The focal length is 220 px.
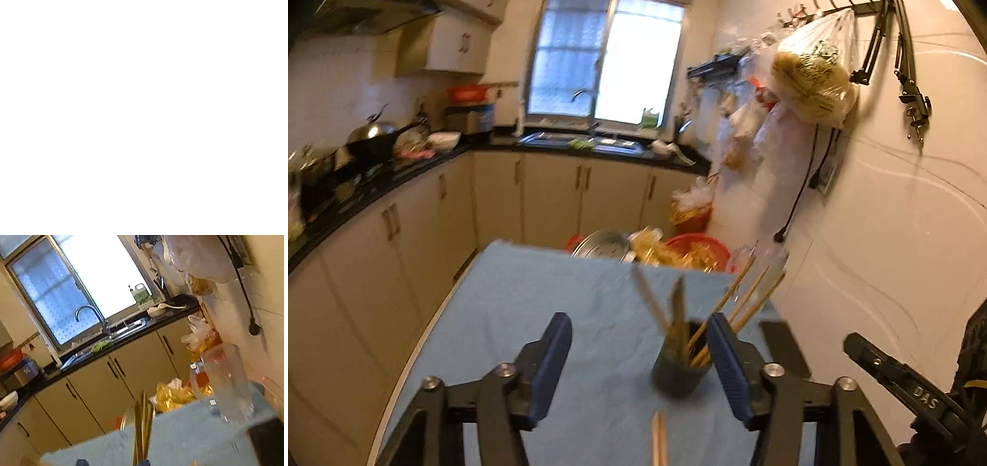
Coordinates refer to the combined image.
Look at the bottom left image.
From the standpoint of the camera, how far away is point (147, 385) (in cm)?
157.9

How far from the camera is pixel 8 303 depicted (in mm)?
1964

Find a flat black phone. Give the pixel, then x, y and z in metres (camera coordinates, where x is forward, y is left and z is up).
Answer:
(279,460), at (0.282, -0.235, -0.158)

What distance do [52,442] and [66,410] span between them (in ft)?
0.93

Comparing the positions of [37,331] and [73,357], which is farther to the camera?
[37,331]

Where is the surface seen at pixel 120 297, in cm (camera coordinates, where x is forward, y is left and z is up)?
(207.4, 19.1, 51.2)

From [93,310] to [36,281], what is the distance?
28.54 inches

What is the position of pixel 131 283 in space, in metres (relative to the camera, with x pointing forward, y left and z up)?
(2.033, 0.078, 0.633)

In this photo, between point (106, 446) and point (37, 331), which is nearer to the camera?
point (106, 446)

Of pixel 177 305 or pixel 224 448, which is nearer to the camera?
pixel 224 448

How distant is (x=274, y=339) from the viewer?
21.16 inches

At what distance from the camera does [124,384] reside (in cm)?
158.5

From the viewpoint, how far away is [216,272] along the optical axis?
0.59m

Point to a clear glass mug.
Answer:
(228,384)

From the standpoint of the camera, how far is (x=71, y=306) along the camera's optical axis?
213.5 centimetres

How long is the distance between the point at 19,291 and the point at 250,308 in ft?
7.04

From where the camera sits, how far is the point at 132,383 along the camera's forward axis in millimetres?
1581

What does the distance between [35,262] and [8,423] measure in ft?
5.33

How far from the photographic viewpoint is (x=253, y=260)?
17.94 inches
